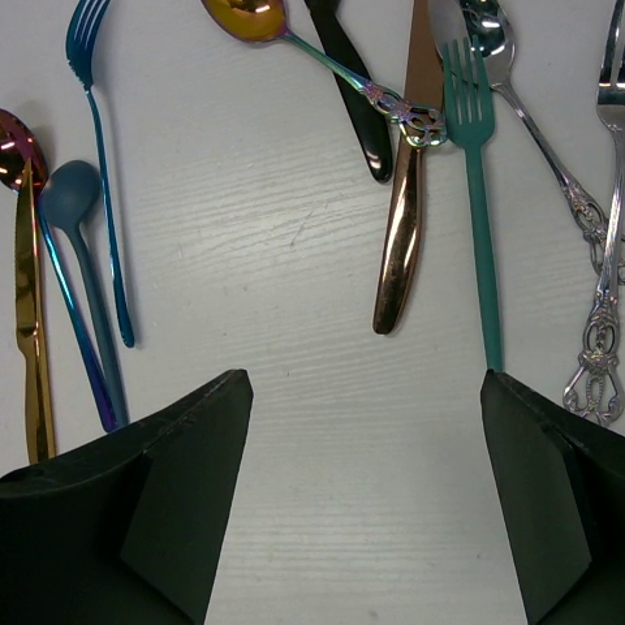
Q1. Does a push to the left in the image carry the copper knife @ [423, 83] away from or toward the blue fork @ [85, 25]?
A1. toward

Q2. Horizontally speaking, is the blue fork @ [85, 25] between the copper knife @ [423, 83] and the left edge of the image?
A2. yes

